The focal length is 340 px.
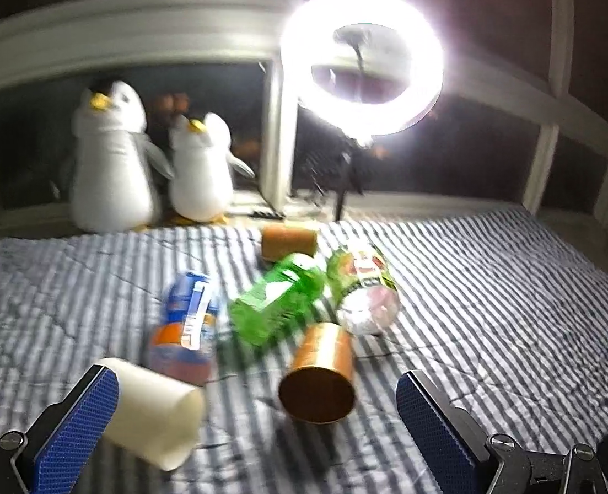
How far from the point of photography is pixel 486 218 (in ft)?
2.52

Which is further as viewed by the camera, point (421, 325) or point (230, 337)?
point (421, 325)

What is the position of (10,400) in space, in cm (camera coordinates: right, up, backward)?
(-30.6, -16.1, -22.9)

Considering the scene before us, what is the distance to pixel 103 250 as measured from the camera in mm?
495

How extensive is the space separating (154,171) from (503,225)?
2.626ft

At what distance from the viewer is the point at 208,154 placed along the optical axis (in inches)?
22.85

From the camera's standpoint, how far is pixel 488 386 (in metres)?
0.35

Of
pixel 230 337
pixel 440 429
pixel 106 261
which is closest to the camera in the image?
pixel 440 429

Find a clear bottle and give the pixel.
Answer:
(364, 293)

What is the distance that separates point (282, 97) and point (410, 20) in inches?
11.83

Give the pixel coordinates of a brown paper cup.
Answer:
(320, 375)

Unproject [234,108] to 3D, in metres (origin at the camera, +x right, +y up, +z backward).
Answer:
(-0.137, 0.289, -0.654)

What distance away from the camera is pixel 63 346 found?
31.5 centimetres

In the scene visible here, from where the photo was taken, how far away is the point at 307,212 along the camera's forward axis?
737 millimetres

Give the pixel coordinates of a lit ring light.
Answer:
(361,64)

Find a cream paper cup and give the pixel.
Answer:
[152,414]

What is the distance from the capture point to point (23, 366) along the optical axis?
271 millimetres

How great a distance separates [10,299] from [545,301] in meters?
0.91

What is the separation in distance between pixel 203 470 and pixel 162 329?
0.14 m

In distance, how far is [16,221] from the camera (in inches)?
22.26

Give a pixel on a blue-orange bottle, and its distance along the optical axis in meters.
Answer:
(188,328), 0.304 meters

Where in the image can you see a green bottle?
(276,304)

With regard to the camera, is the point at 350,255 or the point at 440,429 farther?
the point at 350,255
